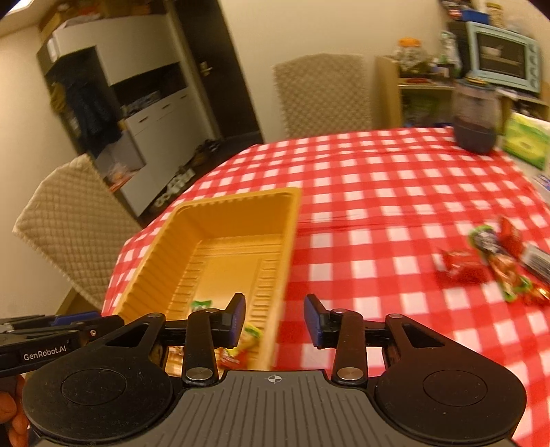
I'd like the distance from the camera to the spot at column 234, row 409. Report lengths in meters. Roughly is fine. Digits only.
0.05
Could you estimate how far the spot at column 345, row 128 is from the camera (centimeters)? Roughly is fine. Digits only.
113
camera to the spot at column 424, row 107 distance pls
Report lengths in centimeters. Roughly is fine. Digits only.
111
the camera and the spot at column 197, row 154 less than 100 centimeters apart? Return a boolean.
false
